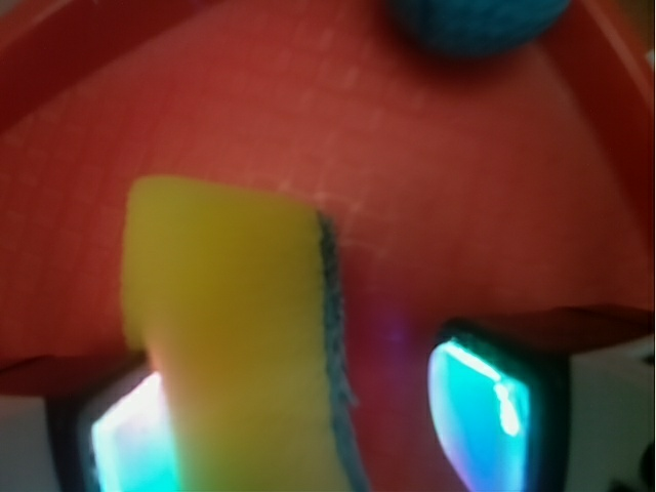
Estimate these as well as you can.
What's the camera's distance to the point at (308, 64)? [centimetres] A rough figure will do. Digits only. 9
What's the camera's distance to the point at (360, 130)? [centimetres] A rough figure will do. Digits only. 9
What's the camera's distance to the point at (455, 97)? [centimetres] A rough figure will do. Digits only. 9
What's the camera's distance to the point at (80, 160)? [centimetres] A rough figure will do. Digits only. 8
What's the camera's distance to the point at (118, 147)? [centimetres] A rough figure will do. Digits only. 8
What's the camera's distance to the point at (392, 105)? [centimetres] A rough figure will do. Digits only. 9
